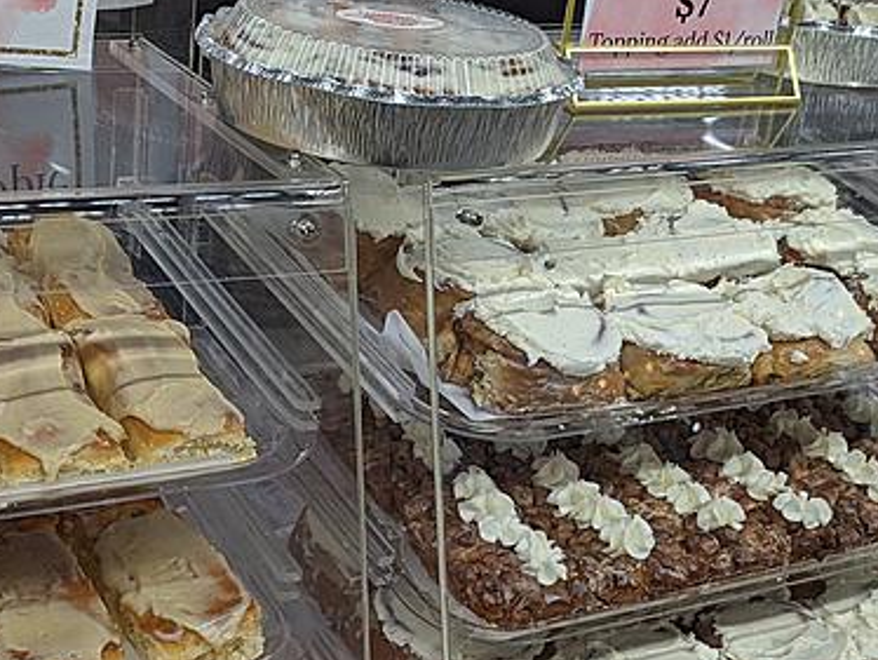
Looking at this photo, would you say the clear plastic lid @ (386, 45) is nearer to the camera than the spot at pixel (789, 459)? Yes.
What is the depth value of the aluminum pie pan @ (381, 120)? ~106 cm.
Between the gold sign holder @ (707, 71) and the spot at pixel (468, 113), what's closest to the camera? The spot at pixel (468, 113).
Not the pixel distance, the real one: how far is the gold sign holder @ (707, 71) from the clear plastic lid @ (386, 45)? ~25 cm.
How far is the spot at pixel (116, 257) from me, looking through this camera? ~108 cm.
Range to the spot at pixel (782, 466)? ~124 cm.
